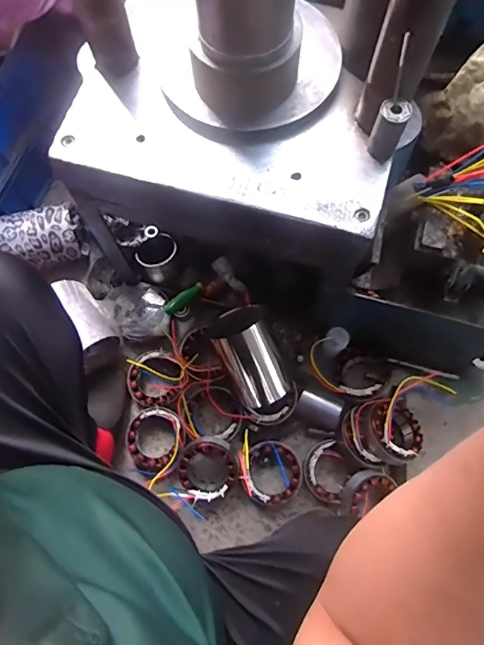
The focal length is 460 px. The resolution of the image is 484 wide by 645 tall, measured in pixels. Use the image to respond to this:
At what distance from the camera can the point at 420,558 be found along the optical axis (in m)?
0.298

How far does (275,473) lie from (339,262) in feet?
1.484

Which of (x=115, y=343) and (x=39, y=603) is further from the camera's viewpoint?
(x=115, y=343)

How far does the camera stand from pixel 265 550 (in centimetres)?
53.1

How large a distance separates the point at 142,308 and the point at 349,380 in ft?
1.517

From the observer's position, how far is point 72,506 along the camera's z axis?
16.47 inches

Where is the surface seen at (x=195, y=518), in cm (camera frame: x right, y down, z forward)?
(-8.9, 37.6, 87.5)

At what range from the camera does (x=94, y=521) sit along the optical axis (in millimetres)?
410

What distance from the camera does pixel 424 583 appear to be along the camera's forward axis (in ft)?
0.960

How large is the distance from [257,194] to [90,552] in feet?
1.479

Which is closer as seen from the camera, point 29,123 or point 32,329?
point 32,329

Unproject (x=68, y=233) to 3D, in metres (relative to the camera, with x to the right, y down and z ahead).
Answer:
(-0.365, -0.188, 0.960)

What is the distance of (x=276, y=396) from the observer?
87.1 cm

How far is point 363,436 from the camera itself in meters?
0.868

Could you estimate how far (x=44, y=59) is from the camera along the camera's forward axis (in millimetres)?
900

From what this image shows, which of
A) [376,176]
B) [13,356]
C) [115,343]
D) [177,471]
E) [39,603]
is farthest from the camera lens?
[115,343]

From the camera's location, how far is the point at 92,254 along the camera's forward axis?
1.085 metres

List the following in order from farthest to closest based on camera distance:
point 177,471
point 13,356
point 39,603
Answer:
1. point 177,471
2. point 13,356
3. point 39,603

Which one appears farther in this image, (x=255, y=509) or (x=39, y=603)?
(x=255, y=509)

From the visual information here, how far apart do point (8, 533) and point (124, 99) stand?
582mm

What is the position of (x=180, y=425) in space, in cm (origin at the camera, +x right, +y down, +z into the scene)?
(-12.0, 20.1, 88.8)

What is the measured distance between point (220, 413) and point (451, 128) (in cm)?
64.7

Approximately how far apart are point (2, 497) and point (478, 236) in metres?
0.654
